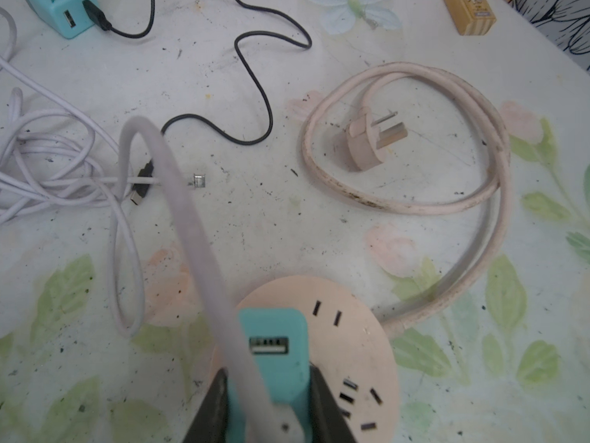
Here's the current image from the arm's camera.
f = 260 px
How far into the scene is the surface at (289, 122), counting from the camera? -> Approx. 223 mm.
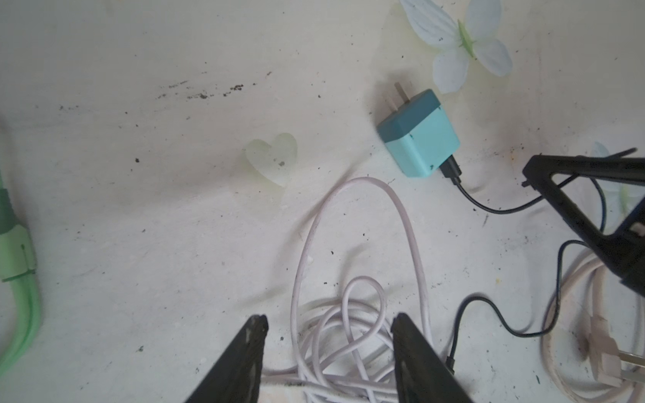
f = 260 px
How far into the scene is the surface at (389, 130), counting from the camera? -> Approx. 171 mm.
